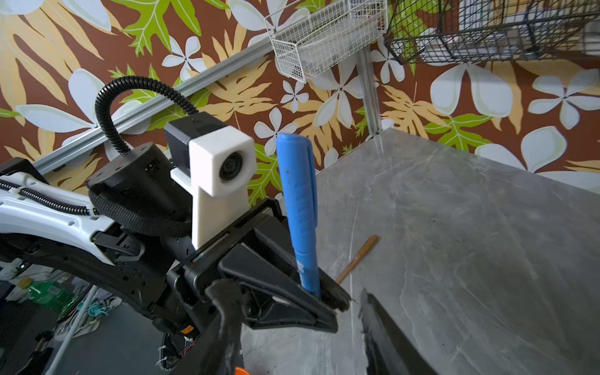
(1) Let me know whether the blue pen cap seen at (294, 146) exceeds 0.032 metres in width.
Solution: no
(2) The ribbed black hose seen at (61, 205) and the blue pen cap seen at (294, 146): distance? (in m) Answer in a sentence.
Solution: My estimate is 0.35 metres.
(3) Estimate depth: the blue pen cap seen at (294, 146). (in m) Answer in a sentence.
Solution: I'd say 0.08 metres.
